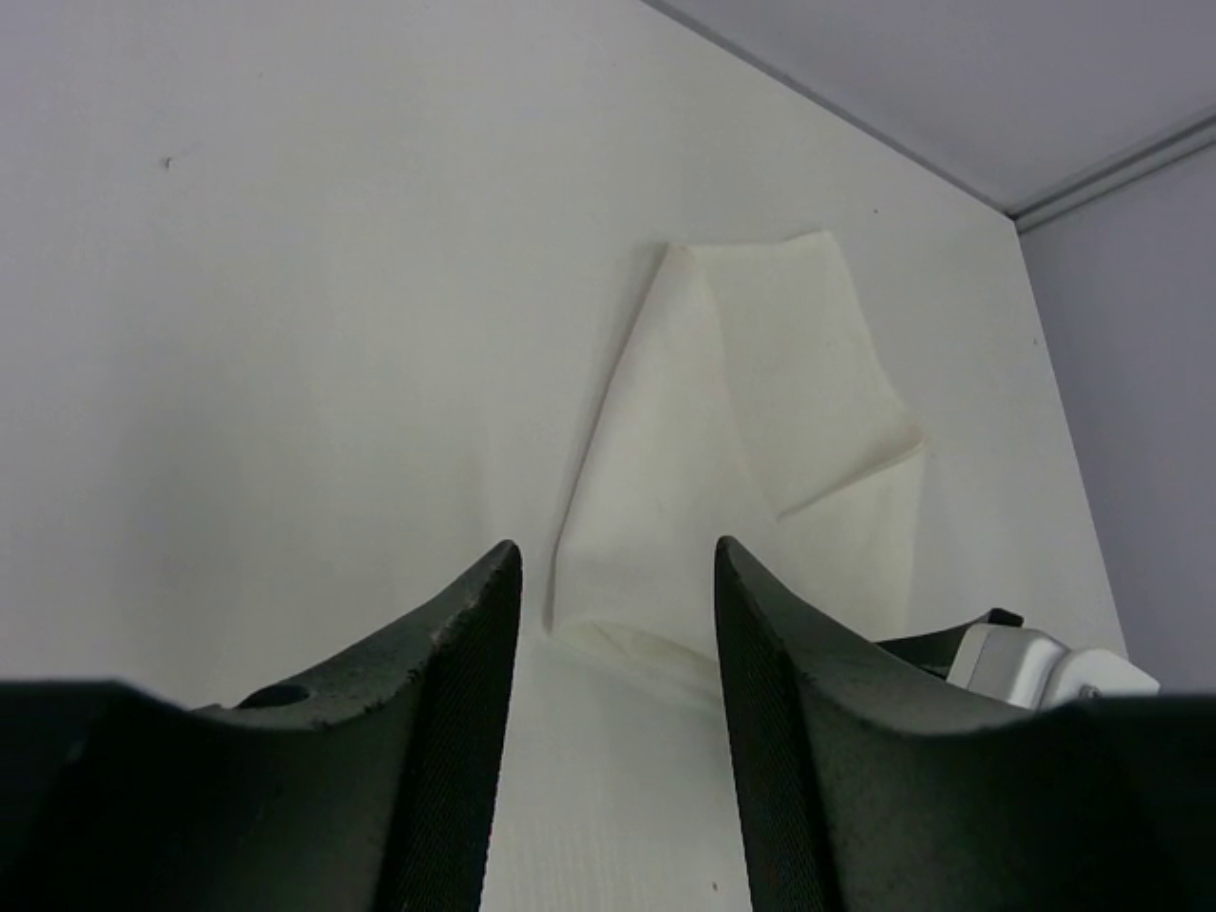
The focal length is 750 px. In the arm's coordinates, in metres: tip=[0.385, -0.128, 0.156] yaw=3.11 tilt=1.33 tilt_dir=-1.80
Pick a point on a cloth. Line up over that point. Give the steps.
Cloth: at (753, 422)
Going straight down, the gripper lands at: (358, 638)
Error right in the picture ≈ 0.208 m
Error up in the picture ≈ 0.137 m
Picture right, in the arm's axes = (cos(yaw), sin(yaw)) = (cos(3.11), sin(3.11)) = (-1.000, 0.032)
Picture up, in the arm's axes = (-sin(yaw), cos(yaw)) = (-0.032, -1.000)
Move = error right × picture right + error up × picture up = 0.208 × (-1.000, 0.032) + 0.137 × (-0.032, -1.000) = (-0.212, -0.130) m
New position = tip + move = (0.385, -0.128) + (-0.212, -0.130) = (0.173, -0.258) m
Distance to move = √((-0.212)² + (-0.130)²) = 0.249 m
Already lined up (within 0.02 m)? 0.249 ≥ 0.02, so no
